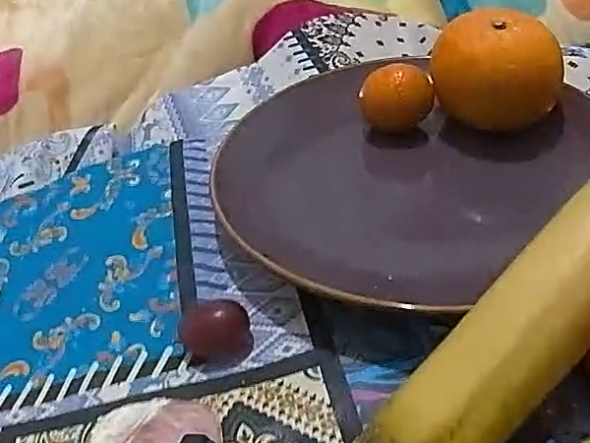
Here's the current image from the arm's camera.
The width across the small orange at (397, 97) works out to 37 mm.
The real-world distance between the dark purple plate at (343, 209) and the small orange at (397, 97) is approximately 66 mm.
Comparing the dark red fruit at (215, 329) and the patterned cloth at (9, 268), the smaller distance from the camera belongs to the dark red fruit.
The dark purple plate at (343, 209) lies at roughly 258 mm from the camera.
